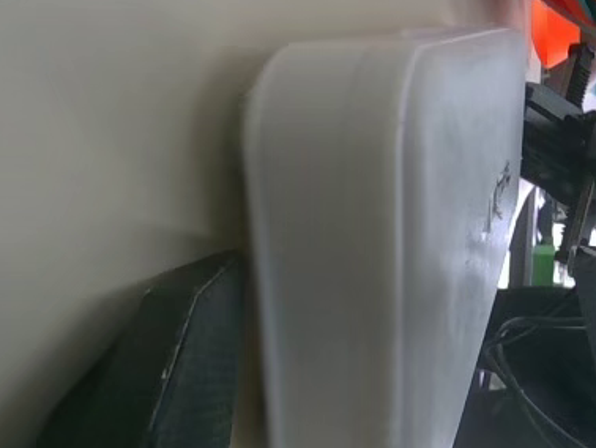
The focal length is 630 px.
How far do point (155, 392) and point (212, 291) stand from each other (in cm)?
1.5

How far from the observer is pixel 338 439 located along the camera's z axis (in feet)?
0.31

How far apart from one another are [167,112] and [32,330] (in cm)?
3.3

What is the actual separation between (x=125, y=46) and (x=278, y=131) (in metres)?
0.02

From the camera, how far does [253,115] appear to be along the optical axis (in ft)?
0.28

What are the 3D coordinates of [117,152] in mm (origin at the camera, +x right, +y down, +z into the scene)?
(-22, -9, 78)

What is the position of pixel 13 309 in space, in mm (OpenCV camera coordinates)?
(-31, 9, 69)

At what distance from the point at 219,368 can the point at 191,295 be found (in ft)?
0.04

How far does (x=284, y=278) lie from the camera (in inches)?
3.46

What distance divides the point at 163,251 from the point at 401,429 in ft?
0.14

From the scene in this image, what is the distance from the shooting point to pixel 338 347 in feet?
0.29

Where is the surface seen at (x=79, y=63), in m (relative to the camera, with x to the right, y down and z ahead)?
(-0.024, -0.018, 0.071)

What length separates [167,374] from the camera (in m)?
0.06

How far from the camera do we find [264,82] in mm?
85

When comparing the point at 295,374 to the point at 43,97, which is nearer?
the point at 43,97

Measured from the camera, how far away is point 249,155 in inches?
3.38

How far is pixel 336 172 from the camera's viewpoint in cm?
7.9

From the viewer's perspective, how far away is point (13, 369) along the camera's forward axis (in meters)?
0.07
